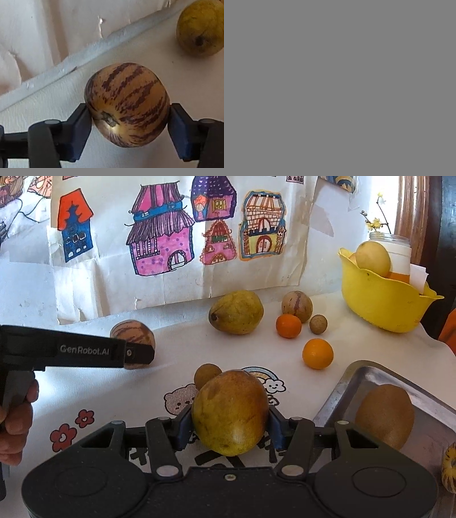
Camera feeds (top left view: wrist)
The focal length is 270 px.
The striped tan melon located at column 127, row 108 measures 42 mm across.
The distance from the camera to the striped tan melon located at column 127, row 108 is 131 mm.
